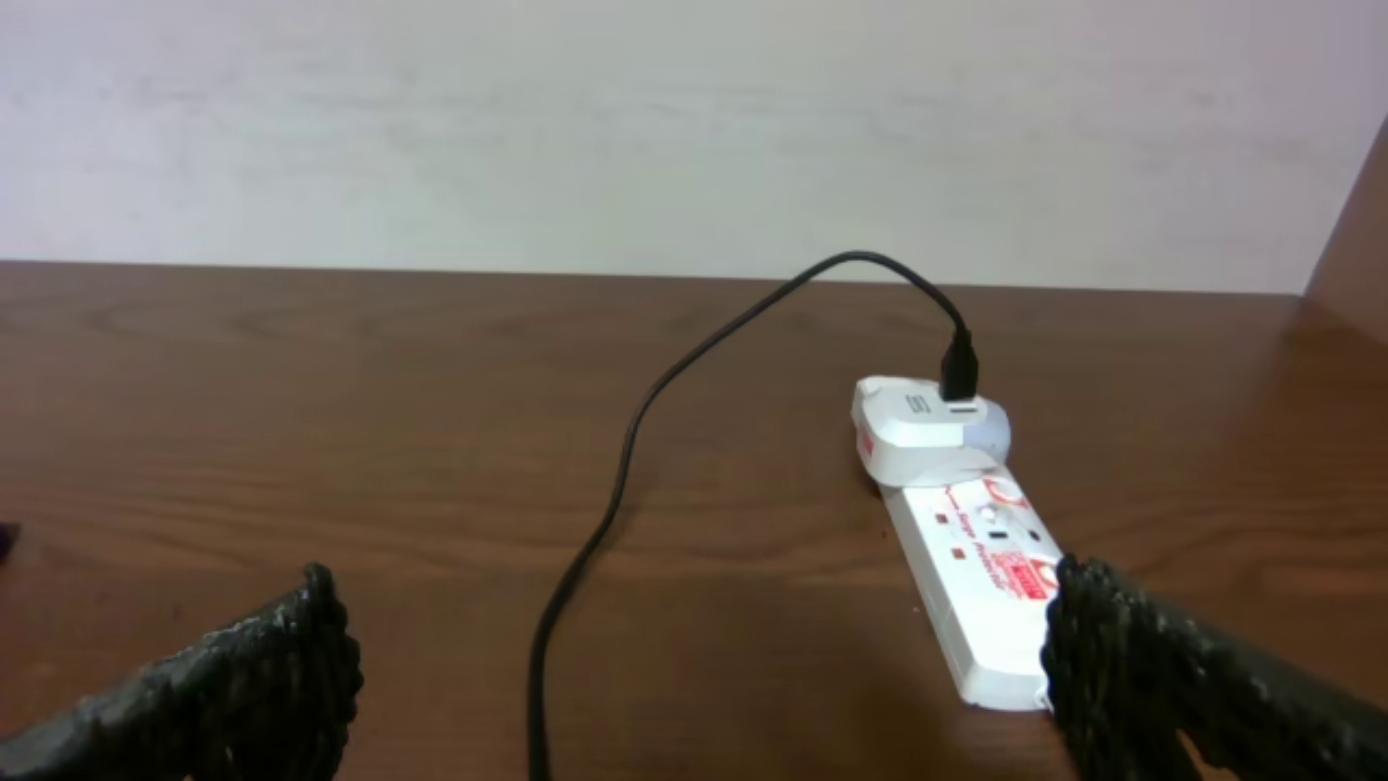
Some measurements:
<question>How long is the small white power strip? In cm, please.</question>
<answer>close to 15.6 cm</answer>
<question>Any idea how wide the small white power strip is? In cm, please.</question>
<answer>About 6.4 cm across.</answer>
